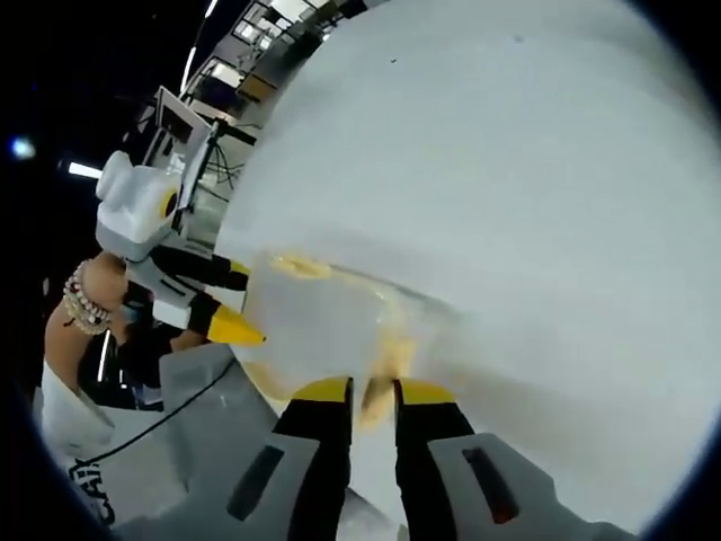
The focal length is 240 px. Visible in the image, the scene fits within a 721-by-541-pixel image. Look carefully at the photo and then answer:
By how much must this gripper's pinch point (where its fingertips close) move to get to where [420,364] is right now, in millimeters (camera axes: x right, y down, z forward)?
(29, 17, 51)

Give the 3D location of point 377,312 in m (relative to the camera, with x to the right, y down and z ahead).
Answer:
(0.007, 0.034, 0.212)

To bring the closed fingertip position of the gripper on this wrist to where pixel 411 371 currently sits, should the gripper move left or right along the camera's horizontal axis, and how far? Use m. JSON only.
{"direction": "right", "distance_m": 0.022}

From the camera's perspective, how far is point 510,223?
15.4 centimetres

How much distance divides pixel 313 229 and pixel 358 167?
96mm

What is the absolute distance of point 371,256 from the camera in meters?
0.229

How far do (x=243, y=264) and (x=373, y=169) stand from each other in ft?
1.031

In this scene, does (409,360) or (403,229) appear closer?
(409,360)

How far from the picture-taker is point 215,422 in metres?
0.272

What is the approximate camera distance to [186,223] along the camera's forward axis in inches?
58.94

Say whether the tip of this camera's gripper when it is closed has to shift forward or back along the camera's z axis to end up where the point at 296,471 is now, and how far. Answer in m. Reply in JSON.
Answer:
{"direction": "back", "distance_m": 0.084}

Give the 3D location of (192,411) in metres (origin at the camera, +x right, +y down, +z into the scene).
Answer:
(-0.299, 0.230, 0.264)

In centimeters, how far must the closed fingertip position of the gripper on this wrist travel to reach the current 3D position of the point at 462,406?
7.6

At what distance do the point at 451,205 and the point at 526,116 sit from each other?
124mm

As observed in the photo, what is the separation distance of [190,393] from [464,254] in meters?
0.474

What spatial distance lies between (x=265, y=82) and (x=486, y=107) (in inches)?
211.64

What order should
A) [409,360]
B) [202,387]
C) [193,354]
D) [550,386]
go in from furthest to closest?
[193,354] > [202,387] > [409,360] > [550,386]

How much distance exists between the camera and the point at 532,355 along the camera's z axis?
0.129 m

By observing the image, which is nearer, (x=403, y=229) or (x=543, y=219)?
(x=543, y=219)

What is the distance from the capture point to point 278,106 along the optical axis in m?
0.564

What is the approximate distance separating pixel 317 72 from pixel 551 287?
2.321 feet

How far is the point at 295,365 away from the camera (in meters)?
0.271

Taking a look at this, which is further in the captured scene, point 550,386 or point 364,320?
point 364,320

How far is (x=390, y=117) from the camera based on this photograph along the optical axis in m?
0.252

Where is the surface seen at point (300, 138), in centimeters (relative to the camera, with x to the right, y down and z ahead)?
(-13.4, -26.1, 38.8)

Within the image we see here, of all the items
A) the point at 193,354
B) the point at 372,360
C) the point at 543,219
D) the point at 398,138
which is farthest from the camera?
the point at 193,354

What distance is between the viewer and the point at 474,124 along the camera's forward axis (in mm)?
182
